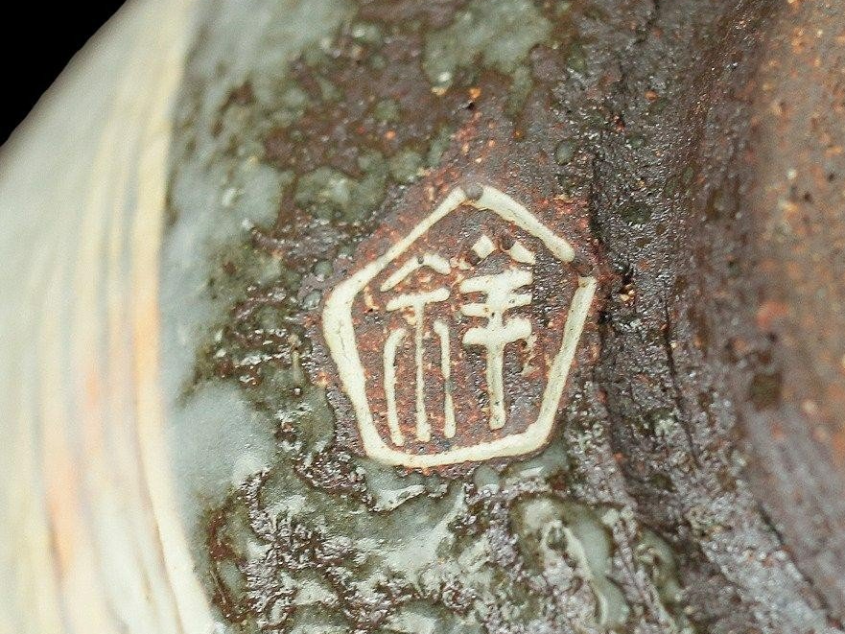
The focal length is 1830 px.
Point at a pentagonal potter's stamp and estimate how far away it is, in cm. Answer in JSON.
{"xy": [462, 328], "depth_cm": 7.1}
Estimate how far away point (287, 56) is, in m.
0.078
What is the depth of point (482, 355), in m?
0.071
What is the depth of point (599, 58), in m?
0.074
